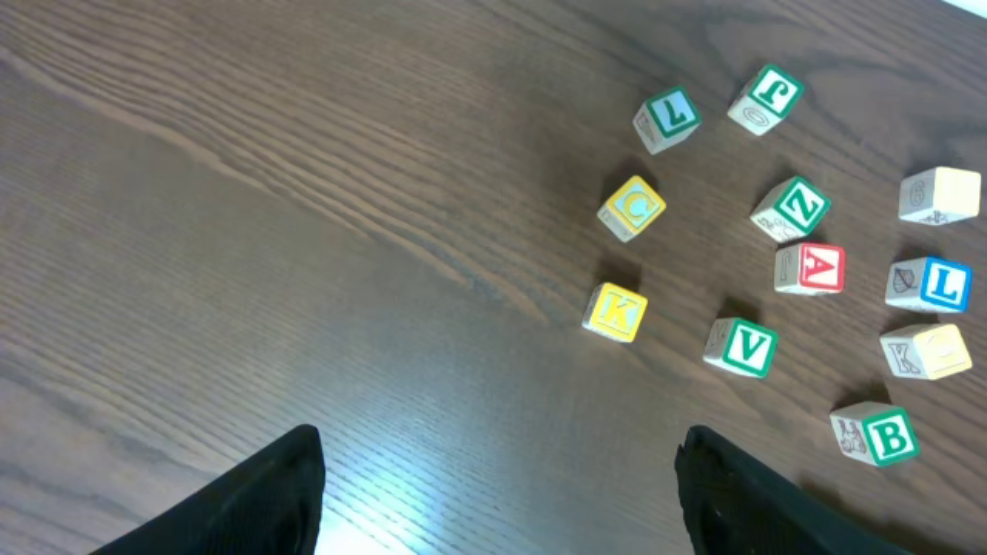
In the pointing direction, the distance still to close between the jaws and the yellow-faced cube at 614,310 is 20.7 cm.
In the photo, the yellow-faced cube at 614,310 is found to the right of the gripper.
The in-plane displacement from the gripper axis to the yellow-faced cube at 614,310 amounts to 7.4 cm to the right and 8.7 cm down.
